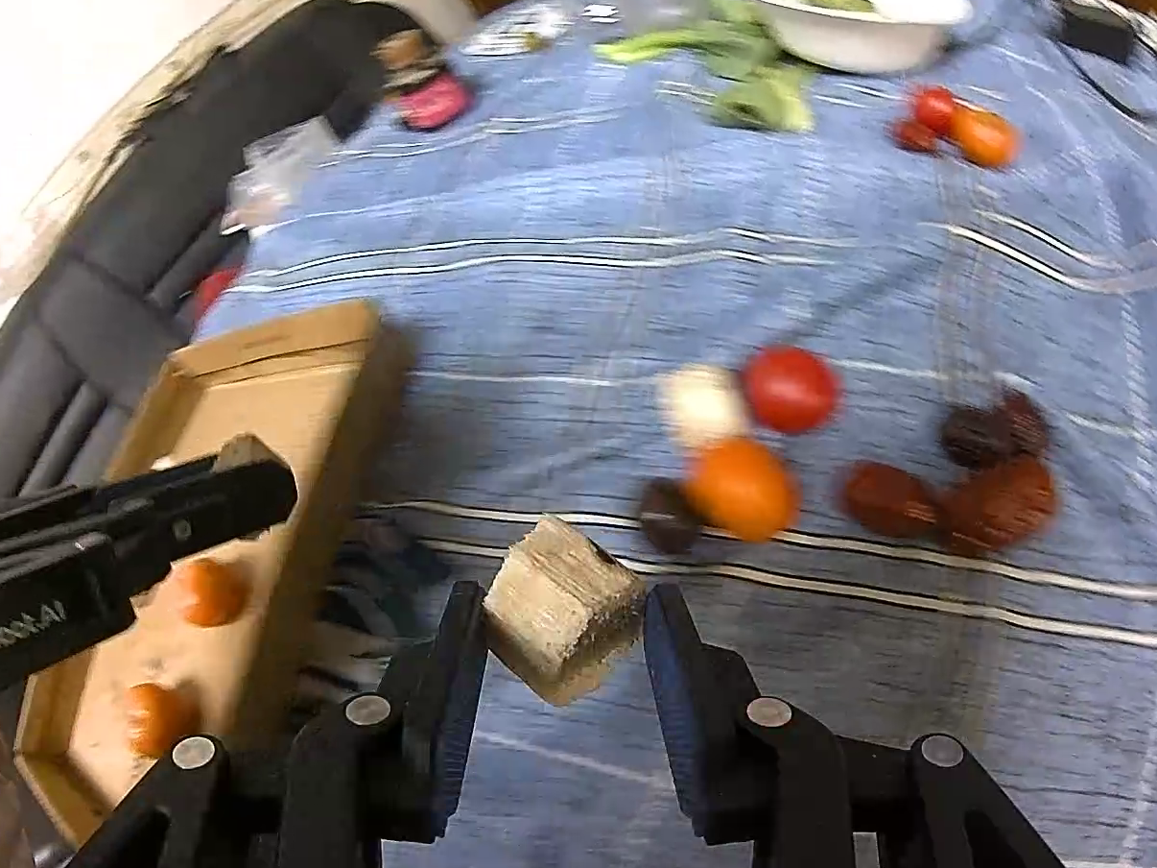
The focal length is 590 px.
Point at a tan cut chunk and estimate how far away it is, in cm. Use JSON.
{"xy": [563, 623], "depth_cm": 10.4}
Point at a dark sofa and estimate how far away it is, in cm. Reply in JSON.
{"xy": [119, 243], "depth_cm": 85.8}
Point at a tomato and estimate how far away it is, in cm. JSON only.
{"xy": [790, 386], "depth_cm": 18.0}
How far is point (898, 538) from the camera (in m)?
0.16
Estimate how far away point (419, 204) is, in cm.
36.9
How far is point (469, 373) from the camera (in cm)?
26.9
